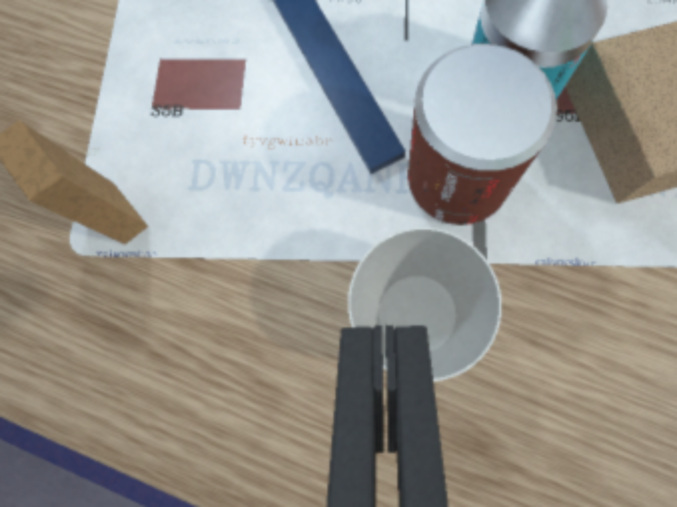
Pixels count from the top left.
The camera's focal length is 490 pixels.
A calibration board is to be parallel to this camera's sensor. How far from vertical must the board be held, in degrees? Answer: 76 degrees
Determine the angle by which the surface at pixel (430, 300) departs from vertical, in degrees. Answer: 90 degrees
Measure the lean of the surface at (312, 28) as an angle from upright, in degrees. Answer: 90 degrees
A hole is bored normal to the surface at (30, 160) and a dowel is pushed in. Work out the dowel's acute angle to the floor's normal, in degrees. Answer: 1 degree
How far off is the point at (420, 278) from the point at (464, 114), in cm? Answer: 12.7 centimetres
